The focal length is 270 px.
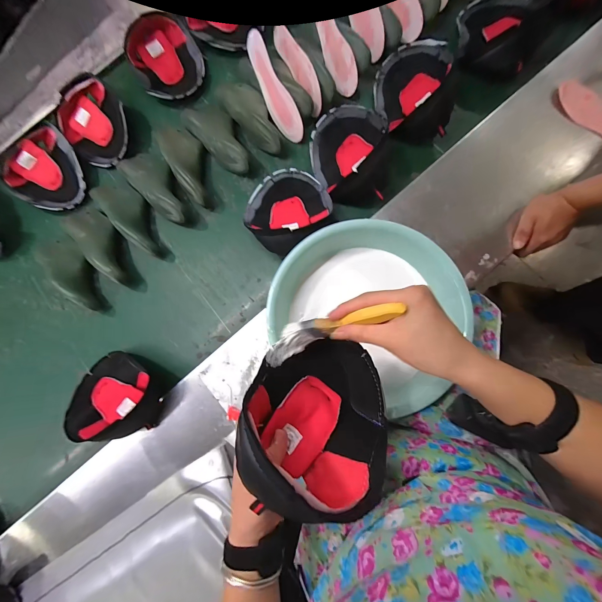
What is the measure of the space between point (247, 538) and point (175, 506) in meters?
0.32

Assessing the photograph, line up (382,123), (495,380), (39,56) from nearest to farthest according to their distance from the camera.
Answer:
(495,380) < (382,123) < (39,56)

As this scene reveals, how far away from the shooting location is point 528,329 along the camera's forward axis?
113.0 cm

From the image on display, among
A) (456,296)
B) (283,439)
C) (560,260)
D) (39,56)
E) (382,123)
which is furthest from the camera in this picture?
(560,260)

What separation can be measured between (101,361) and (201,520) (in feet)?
1.26

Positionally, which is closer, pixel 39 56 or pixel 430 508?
pixel 430 508

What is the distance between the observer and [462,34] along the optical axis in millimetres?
596

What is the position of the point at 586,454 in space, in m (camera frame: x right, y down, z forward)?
(0.258, 0.138, 0.247)

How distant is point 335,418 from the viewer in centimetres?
31.4

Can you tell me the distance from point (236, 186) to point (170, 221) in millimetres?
179

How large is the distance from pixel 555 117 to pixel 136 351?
3.319 ft

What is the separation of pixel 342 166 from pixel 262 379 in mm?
508

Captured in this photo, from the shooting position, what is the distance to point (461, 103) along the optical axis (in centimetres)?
61.9

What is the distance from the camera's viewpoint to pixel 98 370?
0.60 m

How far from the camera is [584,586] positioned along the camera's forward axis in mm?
149

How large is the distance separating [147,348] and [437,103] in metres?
0.79

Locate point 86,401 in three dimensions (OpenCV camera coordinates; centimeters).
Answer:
(-42.8, 20.1, 54.9)

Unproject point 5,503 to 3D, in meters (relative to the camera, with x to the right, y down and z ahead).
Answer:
(-0.622, 0.425, 0.577)

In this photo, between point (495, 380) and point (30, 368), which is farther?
point (30, 368)

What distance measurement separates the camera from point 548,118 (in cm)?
57.0

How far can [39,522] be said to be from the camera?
530 mm

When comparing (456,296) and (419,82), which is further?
(419,82)

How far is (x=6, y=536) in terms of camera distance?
0.54 meters
